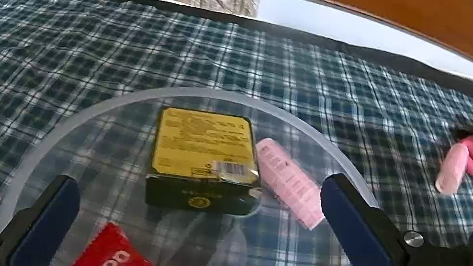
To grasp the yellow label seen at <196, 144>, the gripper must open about 0.06 meters.
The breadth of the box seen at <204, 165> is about 0.06 meters.
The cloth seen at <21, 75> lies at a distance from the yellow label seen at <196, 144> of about 0.20 meters.
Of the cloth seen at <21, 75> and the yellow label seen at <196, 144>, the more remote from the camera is the cloth.
